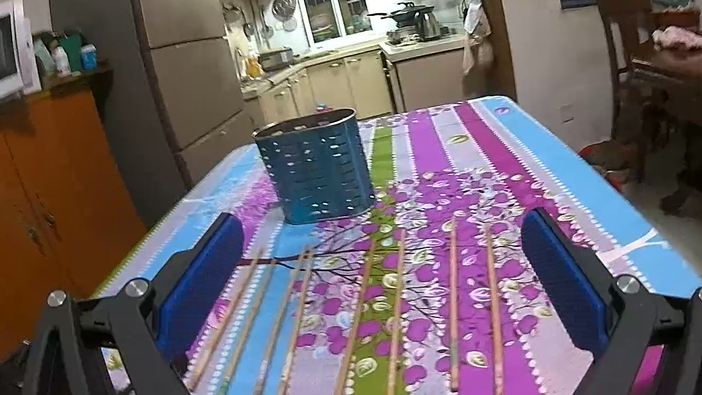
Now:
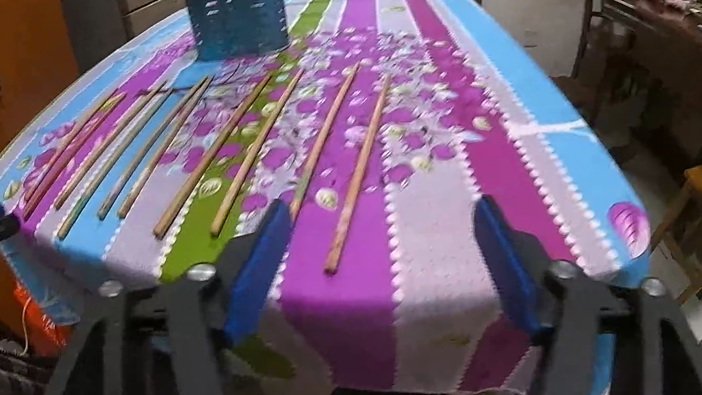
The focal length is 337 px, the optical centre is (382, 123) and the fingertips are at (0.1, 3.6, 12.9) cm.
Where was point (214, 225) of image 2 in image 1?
out of view
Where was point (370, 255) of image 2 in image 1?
out of view
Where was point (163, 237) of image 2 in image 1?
out of view
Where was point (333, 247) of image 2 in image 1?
out of view
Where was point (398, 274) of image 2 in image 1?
out of view
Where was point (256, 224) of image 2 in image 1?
[424, 393]
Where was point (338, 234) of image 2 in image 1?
[498, 387]
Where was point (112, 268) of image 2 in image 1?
out of view
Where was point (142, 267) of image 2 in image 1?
out of view
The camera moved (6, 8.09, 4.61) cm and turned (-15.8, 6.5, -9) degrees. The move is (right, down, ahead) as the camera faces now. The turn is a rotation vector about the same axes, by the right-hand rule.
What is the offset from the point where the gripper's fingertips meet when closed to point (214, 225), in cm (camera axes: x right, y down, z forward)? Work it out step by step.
Match in image 1: out of view, so can't triangulate
Estimated depth ≈ 19.0 cm
Right of the camera ≈ -10.9 cm
Down from the camera ≈ 6.6 cm
Offset = (right, down, depth) - fingertips = (-10.9, 6.6, 19.0) - (0.1, 3.6, 12.9) = (-11.0, 3.0, 6.1) cm
Between the fingers? no
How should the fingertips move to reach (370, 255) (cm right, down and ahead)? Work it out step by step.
Match in image 1: out of view, so can't triangulate
Estimated depth ≈ 17.9 cm
Right of the camera ≈ -0.7 cm
Down from the camera ≈ 7.4 cm
Offset = (right, down, depth) - fingertips = (-0.7, 7.4, 17.9) - (0.1, 3.6, 12.9) = (-0.8, 3.8, 5.0) cm
Between the fingers? no
